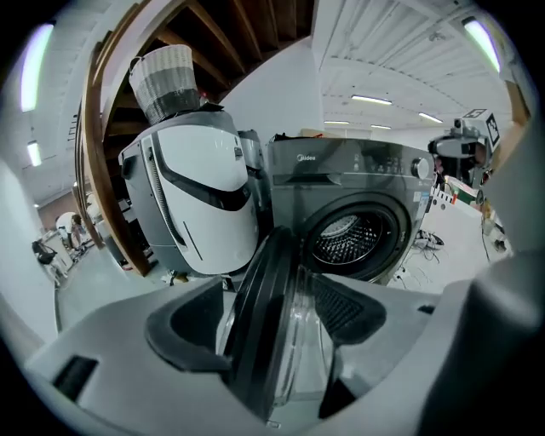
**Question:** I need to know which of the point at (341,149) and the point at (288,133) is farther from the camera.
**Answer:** the point at (288,133)

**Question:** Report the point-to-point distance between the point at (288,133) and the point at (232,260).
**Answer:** 1.67m

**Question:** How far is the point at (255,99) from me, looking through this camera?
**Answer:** 1.31m

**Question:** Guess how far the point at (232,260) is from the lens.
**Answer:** 0.67m

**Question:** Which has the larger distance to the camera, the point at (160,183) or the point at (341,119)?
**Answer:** the point at (341,119)

